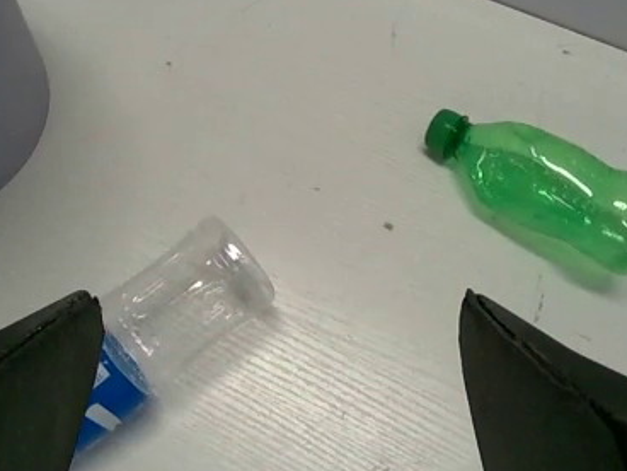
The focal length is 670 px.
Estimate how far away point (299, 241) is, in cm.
45.2
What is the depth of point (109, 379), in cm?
35.6
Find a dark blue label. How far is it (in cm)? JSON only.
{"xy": [120, 395], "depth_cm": 36.1}
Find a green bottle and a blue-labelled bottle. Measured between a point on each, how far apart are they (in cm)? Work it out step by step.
Green bottle: pixel (535, 181), depth ≈ 42.3 cm
Blue-labelled bottle: pixel (207, 285), depth ≈ 43.6 cm
Gap in the image plane ≈ 22.1 cm
Depth gap = 43.6 − 42.3 = 1.3 cm
Distance = √(gap in the image plane² + depth gap²) = √(22.1² + 1.3²) = 22.1 cm
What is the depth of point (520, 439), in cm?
10.7
